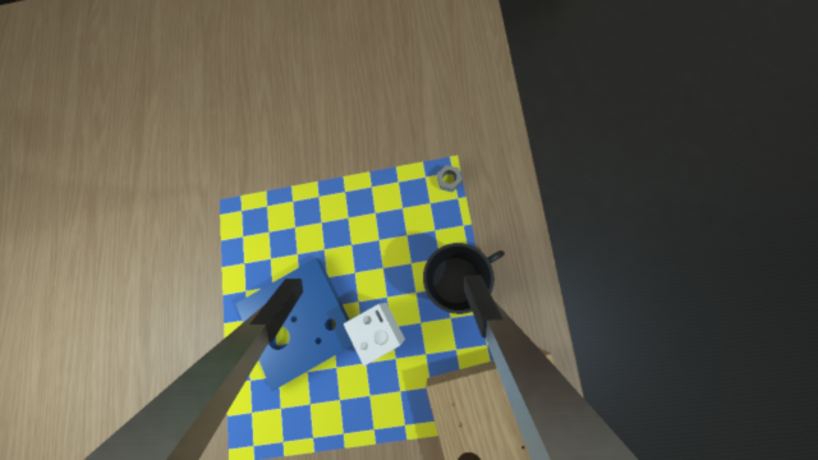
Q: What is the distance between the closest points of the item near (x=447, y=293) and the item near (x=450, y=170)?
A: 10.7 cm.
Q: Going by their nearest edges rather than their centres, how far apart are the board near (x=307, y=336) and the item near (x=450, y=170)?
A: 24.2 cm.
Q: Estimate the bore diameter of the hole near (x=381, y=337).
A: 2.2 cm.
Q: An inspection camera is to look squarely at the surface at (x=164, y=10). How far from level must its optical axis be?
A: 90°.
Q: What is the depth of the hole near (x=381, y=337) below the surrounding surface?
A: 0.5 cm.
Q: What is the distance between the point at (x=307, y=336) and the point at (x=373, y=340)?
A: 12.6 cm.
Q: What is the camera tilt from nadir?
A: 12°.
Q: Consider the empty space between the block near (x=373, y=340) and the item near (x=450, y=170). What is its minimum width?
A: 21.5 cm.
